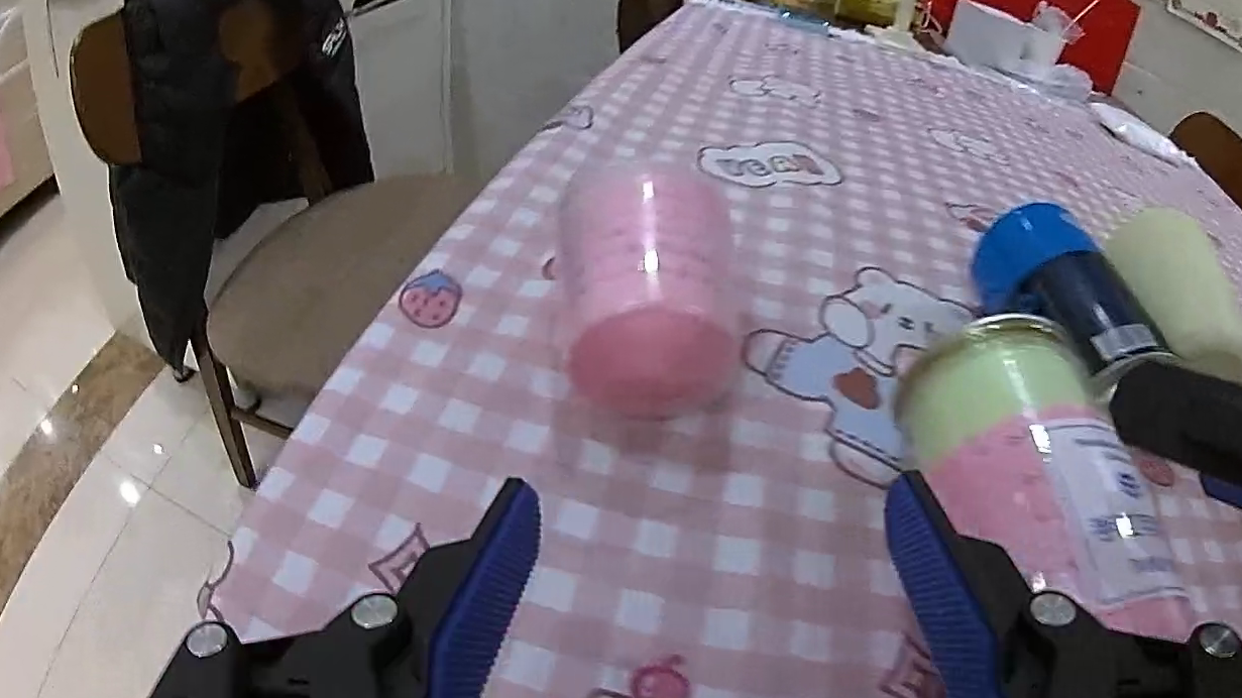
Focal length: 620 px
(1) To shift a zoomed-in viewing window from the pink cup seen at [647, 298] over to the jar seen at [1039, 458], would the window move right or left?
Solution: right
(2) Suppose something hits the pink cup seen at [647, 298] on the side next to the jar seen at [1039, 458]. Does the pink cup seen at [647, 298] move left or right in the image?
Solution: left
